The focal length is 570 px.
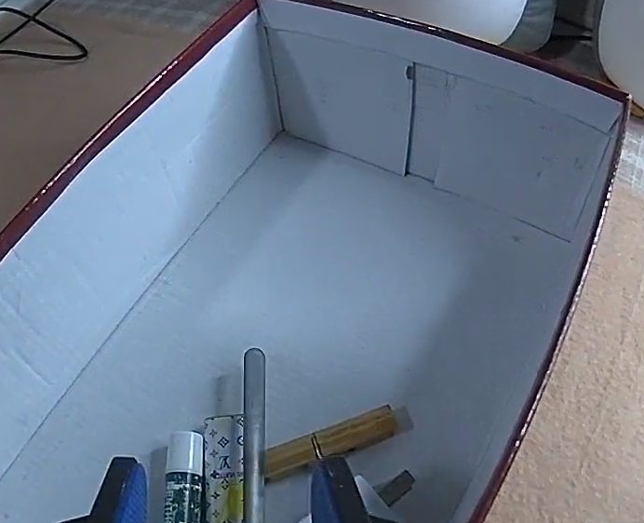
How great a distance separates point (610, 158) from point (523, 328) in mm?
99

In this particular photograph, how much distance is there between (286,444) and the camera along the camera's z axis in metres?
0.227

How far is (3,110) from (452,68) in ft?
1.146

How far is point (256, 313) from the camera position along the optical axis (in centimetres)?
27.7

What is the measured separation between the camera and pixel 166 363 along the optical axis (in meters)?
0.263

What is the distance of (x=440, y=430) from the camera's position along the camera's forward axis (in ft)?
0.787

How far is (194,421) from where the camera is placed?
0.246 m

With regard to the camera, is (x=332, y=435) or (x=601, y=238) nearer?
(x=332, y=435)

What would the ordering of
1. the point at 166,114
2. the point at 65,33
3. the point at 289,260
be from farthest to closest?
the point at 65,33 > the point at 289,260 > the point at 166,114

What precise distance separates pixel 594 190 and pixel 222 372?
0.653 feet

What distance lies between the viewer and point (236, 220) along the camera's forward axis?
1.021 feet

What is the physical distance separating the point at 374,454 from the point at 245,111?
0.189 metres

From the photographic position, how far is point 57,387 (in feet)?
0.814

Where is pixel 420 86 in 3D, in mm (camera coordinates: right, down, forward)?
(50, -86, 273)

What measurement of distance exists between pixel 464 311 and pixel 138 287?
0.163 metres

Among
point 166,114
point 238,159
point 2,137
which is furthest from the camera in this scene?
point 2,137

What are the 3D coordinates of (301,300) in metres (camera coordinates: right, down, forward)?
(-0.010, 0.019, 0.281)

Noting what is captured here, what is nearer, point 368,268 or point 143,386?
point 143,386

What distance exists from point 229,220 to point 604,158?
0.196 meters

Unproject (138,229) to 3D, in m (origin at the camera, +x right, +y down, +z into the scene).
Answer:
(-0.086, -0.016, 0.263)

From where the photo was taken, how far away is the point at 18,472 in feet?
0.755

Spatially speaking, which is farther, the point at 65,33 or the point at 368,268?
the point at 65,33

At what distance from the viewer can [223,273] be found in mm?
292
